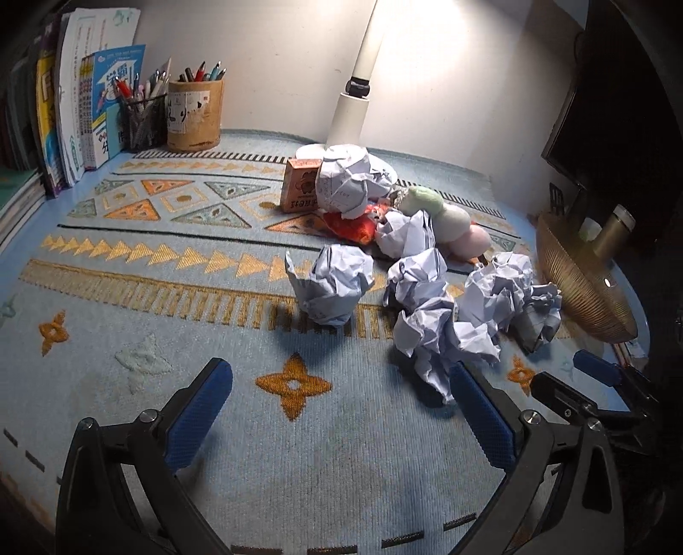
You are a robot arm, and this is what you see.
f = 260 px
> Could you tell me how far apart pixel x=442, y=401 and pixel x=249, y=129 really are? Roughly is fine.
501 mm
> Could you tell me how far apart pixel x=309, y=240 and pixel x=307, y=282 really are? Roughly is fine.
106 mm
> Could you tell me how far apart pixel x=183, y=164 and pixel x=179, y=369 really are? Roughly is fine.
316 mm
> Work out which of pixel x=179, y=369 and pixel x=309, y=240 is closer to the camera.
pixel x=179, y=369
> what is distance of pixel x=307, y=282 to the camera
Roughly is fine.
148 mm
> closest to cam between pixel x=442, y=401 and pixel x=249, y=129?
pixel x=442, y=401
